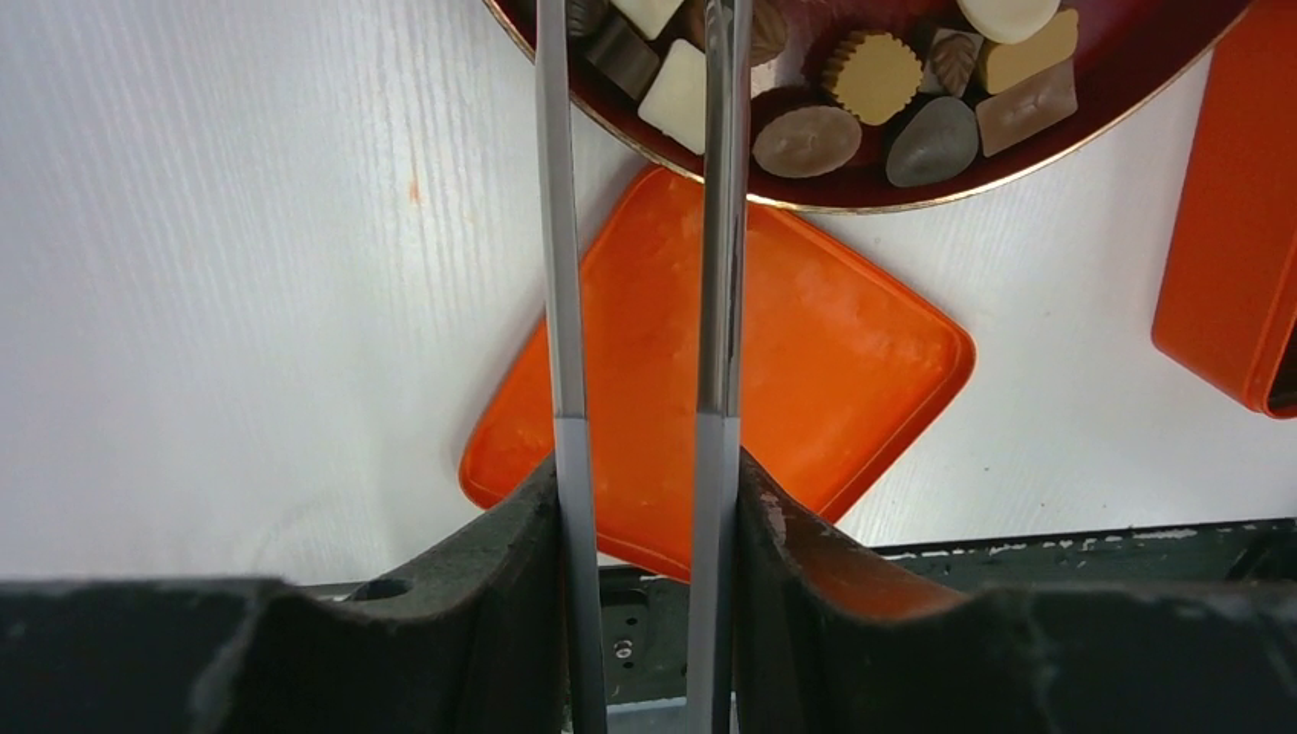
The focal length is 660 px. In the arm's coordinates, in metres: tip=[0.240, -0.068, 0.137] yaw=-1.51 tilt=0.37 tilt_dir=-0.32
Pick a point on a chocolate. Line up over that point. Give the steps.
Chocolate: at (1033, 106)
Going straight down, the gripper lands at: (649, 451)
Offset right in the picture ≈ 0.153 m
Offset up in the picture ≈ 0.053 m
Picture right, in the arm's axes = (cos(yaw), sin(yaw)) = (cos(-1.51), sin(-1.51)) = (0.061, -0.998)
Picture up, in the arm's axes = (-sin(yaw), cos(yaw)) = (0.998, 0.061)
Move = offset right × picture right + offset up × picture up = 0.153 × (0.061, -0.998) + 0.053 × (0.998, 0.061) = (0.062, -0.149) m
New position = tip + move = (0.240, -0.068) + (0.062, -0.149) = (0.302, -0.217) m
Distance to move = √(0.062² + (-0.149)²) = 0.161 m
Lined up to begin with (within 0.02 m)? 0.161 ≥ 0.02, so no
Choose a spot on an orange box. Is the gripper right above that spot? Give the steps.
Orange box: at (1227, 306)
Going straight down, the gripper lands at: (649, 451)
Offset right in the picture ≈ 0.263 m
Offset up in the picture ≈ -0.029 m, after correcting for the viewing angle (in raw pixels, the point is above the landing spot)
Picture right, in the arm's axes = (cos(yaw), sin(yaw)) = (cos(-1.51), sin(-1.51)) = (0.061, -0.998)
Picture up, in the arm's axes = (-sin(yaw), cos(yaw)) = (0.998, 0.061)
Move = offset right × picture right + offset up × picture up = 0.263 × (0.061, -0.998) + (-0.029) × (0.998, 0.061) = (-0.013, -0.264) m
New position = tip + move = (0.240, -0.068) + (-0.013, -0.264) = (0.227, -0.332) m
Distance to move = √((-0.013)² + (-0.264)²) = 0.264 m
Lined up (within 0.02 m)? 0.264 ≥ 0.02, so no
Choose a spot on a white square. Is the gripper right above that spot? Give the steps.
White square: at (673, 107)
Going straight down, the gripper lands at: (649, 451)
Offset right in the picture ≈ 0.023 m
Offset up in the picture ≈ 0.055 m
Picture right, in the arm's axes = (cos(yaw), sin(yaw)) = (cos(-1.51), sin(-1.51)) = (0.061, -0.998)
Picture up, in the arm's axes = (-sin(yaw), cos(yaw)) = (0.998, 0.061)
Move = offset right × picture right + offset up × picture up = 0.023 × (0.061, -0.998) + 0.055 × (0.998, 0.061) = (0.056, -0.020) m
New position = tip + move = (0.240, -0.068) + (0.056, -0.020) = (0.296, -0.088) m
Distance to move = √(0.056² + (-0.020)²) = 0.059 m
Lined up (within 0.02 m)? 0.059 ≥ 0.02, so no
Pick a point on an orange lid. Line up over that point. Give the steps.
Orange lid: at (857, 358)
Going straight down, the gripper lands at: (649, 451)
Offset right in the picture ≈ 0.113 m
Offset up in the picture ≈ -0.059 m, after correcting for the viewing angle (in raw pixels, the point is above the landing spot)
Picture right, in the arm's axes = (cos(yaw), sin(yaw)) = (cos(-1.51), sin(-1.51)) = (0.061, -0.998)
Picture up, in the arm's axes = (-sin(yaw), cos(yaw)) = (0.998, 0.061)
Move = offset right × picture right + offset up × picture up = 0.113 × (0.061, -0.998) + (-0.059) × (0.998, 0.061) = (-0.052, -0.116) m
New position = tip + move = (0.240, -0.068) + (-0.052, -0.116) = (0.188, -0.184) m
Distance to move = √((-0.052)² + (-0.116)²) = 0.127 m
Lined up to begin with (within 0.02 m)? 0.127 ≥ 0.02, so no
